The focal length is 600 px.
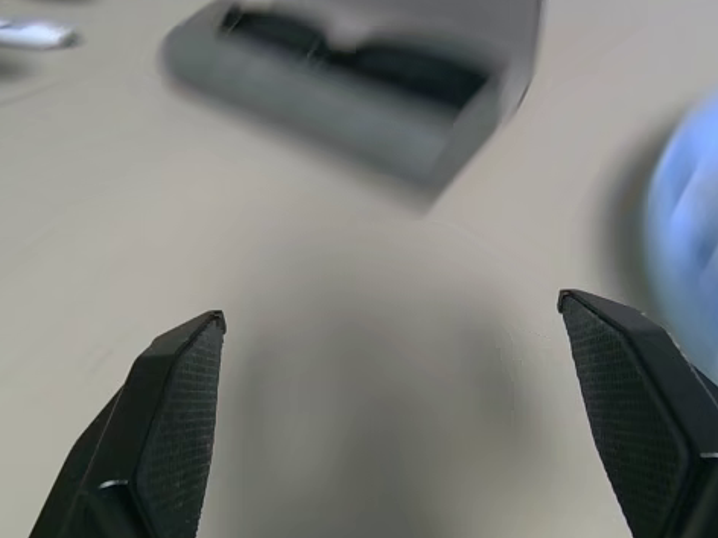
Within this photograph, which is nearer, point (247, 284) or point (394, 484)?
point (394, 484)

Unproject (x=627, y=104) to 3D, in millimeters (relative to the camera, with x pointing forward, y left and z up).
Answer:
(277, -123, 75)

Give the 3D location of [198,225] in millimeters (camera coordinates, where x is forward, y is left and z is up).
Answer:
(255, 68, 18)

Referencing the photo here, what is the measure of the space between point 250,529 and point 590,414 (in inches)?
4.43

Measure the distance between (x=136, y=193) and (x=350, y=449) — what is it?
15.5 cm

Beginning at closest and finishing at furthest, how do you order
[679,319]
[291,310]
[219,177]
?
1. [679,319]
2. [291,310]
3. [219,177]

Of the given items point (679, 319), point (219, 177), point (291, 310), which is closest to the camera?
point (679, 319)

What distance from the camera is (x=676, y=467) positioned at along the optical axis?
0.080 m

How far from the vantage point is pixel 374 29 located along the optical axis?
1.018 ft

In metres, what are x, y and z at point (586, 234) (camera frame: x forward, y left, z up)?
(0.235, -0.089, 0.013)

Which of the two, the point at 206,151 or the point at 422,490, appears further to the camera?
the point at 206,151

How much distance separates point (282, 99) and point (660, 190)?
152 millimetres

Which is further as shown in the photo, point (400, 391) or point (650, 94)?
point (650, 94)

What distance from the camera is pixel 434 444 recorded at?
0.190 meters

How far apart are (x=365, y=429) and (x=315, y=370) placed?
0.094 feet

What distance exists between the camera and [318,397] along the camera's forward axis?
0.203m

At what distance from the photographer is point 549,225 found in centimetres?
23.9

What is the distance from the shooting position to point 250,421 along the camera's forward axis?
0.200 meters

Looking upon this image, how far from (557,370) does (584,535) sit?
0.053 metres

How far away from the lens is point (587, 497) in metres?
0.177

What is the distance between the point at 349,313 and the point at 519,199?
0.087 m

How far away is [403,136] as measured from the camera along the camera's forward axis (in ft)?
0.763

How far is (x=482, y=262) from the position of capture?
0.231 m
